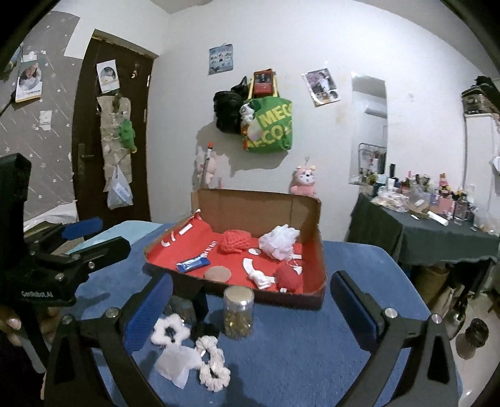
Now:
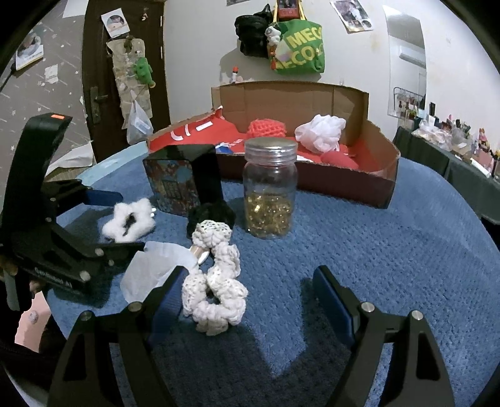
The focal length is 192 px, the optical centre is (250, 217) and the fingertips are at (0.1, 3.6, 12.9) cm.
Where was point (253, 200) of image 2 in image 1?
[228, 319]
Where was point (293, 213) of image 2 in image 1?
[253, 322]
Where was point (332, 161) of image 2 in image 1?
[283, 277]
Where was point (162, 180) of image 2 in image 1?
[170, 303]
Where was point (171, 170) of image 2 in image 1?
[178, 301]
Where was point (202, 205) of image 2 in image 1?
[198, 322]
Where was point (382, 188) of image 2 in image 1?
[315, 300]
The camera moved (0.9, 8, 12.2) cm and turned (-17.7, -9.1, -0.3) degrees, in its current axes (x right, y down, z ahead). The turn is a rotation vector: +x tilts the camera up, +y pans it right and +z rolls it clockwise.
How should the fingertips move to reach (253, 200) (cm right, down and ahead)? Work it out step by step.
Same point in image 1: (228, 319)
Lens distortion: too large to triangulate
Estimated depth ≈ 15.0 cm
Right of the camera = (x − centre x) × depth ÷ focal length = (253 − 250) × 15.0 ÷ 192 = 0.2 cm
Down from the camera = (y − centre y) × depth ÷ focal length = (200 − 217) × 15.0 ÷ 192 = -1.3 cm
From the fingertips = (right, down, depth) − fingertips = (0.2, -1.3, 15.0) − (0.1, 3.6, 12.9) = (0.1, -4.9, 2.1) cm
Between the fingers? no
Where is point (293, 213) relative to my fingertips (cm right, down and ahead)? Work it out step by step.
Same point in image 1: (253, 322)
Lens distortion: too large to triangulate
Estimated depth ≈ 18.7 cm
Right of the camera = (x − centre x) × depth ÷ focal length = (293 − 250) × 18.7 ÷ 192 = 4.2 cm
Down from the camera = (y − centre y) × depth ÷ focal length = (213 − 217) × 18.7 ÷ 192 = -0.4 cm
From the fingertips = (right, down, depth) − fingertips = (4.2, -0.4, 18.7) − (0.1, 3.6, 12.9) = (4.1, -4.0, 5.8) cm
Between the fingers? no
